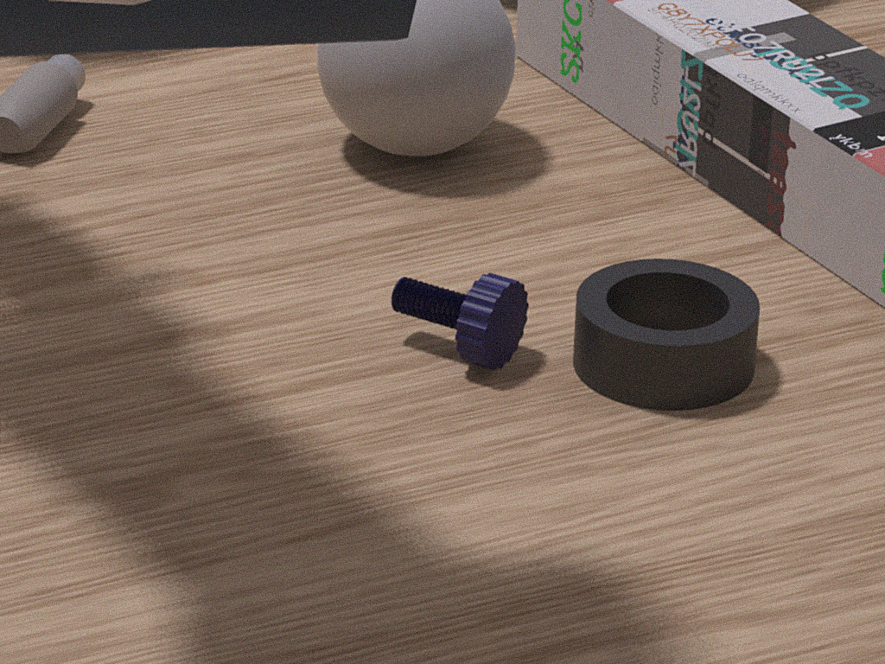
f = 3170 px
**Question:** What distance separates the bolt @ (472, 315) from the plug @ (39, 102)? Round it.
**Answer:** approximately 18 cm

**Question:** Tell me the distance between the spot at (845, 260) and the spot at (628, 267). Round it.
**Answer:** approximately 7 cm

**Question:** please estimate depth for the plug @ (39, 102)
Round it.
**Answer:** approximately 92 cm

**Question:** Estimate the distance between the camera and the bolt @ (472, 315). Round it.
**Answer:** approximately 81 cm

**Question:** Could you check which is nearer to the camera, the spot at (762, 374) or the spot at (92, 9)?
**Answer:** the spot at (92, 9)

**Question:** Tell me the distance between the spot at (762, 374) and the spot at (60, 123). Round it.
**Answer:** approximately 24 cm

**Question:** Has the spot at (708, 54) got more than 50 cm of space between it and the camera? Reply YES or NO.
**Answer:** YES

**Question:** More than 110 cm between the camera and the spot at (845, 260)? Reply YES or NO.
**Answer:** NO

